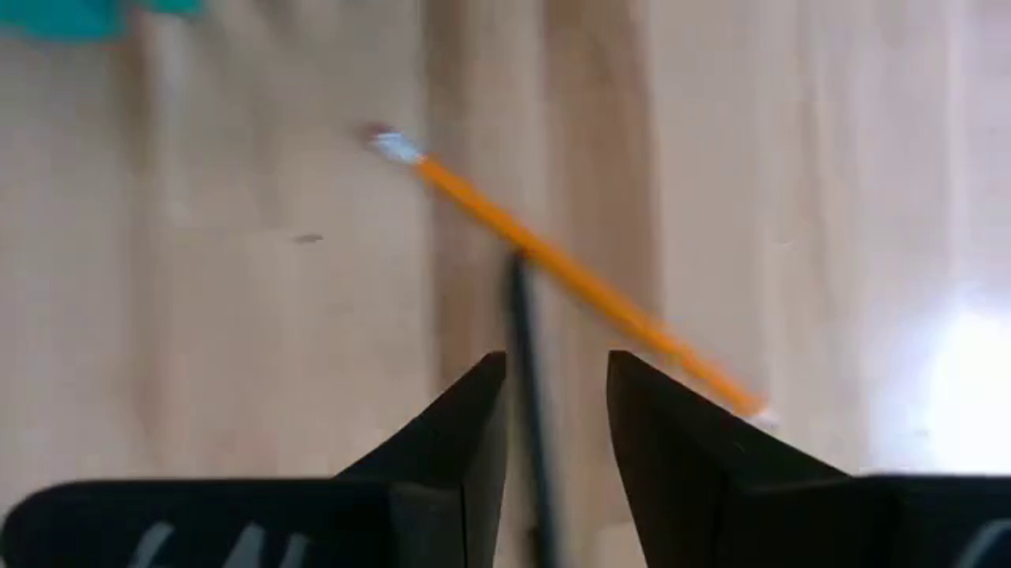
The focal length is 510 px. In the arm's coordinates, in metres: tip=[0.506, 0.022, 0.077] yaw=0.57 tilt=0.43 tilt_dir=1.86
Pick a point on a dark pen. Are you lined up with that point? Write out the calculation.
Dark pen: at (526, 341)
Spot straight below the gripper: (514, 347)
Error right in the image ≈ 0.004 m
Error up in the image ≈ 0.002 m
Image right, in the arm's axes = (cos(yaw), sin(yaw)) = (cos(0.57), sin(0.57)) = (0.842, 0.540)
Image up, in the arm's axes = (-sin(yaw), cos(yaw)) = (-0.540, 0.842)
Move = error right * image right + error up * image up = 0.004 * (0.842, 0.540) + 0.002 * (-0.540, 0.842) = (0.002, 0.004) m
Goal = tip + move = (0.506, 0.022) + (0.002, 0.004) = (0.508, 0.026) m
Length of the move = sqrt(0.002^2 + 0.004^2) = 0.004 m
Lined up (within 0.02 m)? 0.004 < 0.02, so yes
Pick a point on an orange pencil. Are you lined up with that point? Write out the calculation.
Orange pencil: at (552, 270)
Spot straight below the gripper: (514, 347)
Error right in the image ≈ 0.013 m
Error up in the image ≈ 0.028 m
Image right, in the arm's axes = (cos(yaw), sin(yaw)) = (cos(0.57), sin(0.57)) = (0.842, 0.540)
Image up, in the arm's axes = (-sin(yaw), cos(yaw)) = (-0.540, 0.842)
Move = error right * image right + error up * image up = 0.013 * (0.842, 0.540) + 0.028 * (-0.540, 0.842) = (-0.004, 0.031) m
Goal = tip + move = (0.506, 0.022) + (-0.004, 0.031) = (0.502, 0.053) m
Length of the move = sqrt((-0.004)^2 + 0.031^2) = 0.031 m
Lined up (within 0.02 m)? 0.031 >= 0.02, so no
